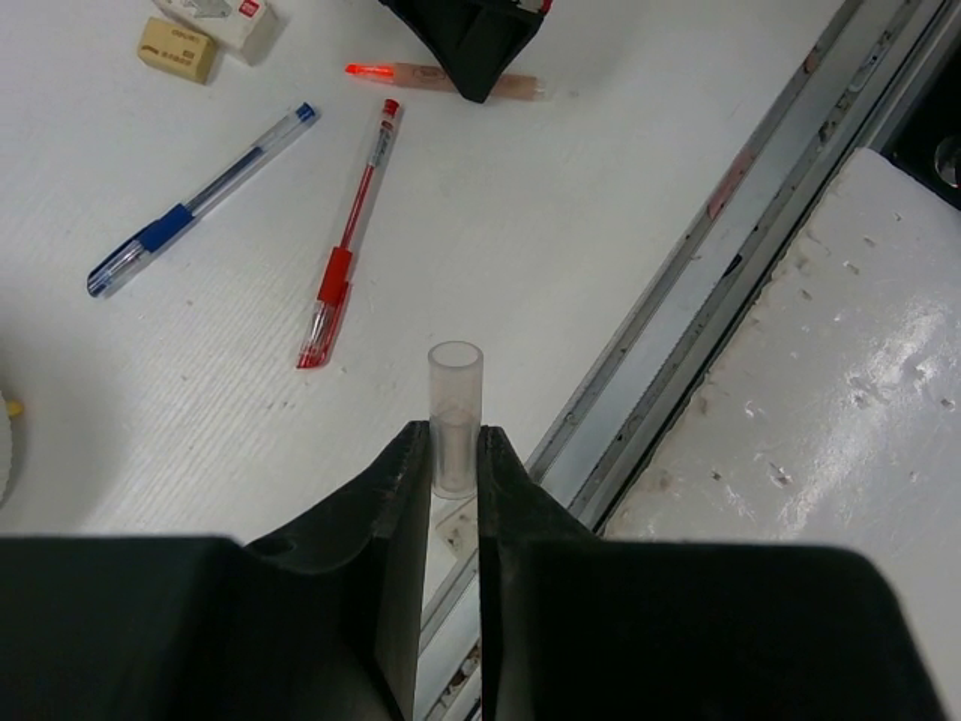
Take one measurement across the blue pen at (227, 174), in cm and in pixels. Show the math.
Physical span ≈ 14.8 cm
Edges: (88, 292), (310, 106)
Apparent span = sqrt((310 - 88)^2 + (292 - 106)^2) = 290 px
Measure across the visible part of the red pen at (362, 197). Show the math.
Physical span ≈ 14.6 cm
Edges: (311, 367), (392, 100)
Apparent span = sqrt((392 - 311)^2 + (367 - 100)^2) = 279 px
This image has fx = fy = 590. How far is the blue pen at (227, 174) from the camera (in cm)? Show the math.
Distance = focal length * physical span / apparent span = 590 * 14.8 / 290 = 30.1 cm
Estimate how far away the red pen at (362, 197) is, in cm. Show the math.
Distance = focal length * physical span / apparent span = 590 * 14.6 / 279 = 30.9 cm
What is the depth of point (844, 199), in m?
0.318
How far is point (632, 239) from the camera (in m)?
0.316
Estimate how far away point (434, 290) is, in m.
0.310
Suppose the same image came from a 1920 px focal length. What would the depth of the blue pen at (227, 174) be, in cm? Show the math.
Distance = focal length * physical span / apparent span = 1920 * 14.8 / 290 = 98.0 cm
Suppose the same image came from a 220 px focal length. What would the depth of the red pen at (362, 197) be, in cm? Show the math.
Distance = focal length * physical span / apparent span = 220 * 14.6 / 279 = 11.5 cm
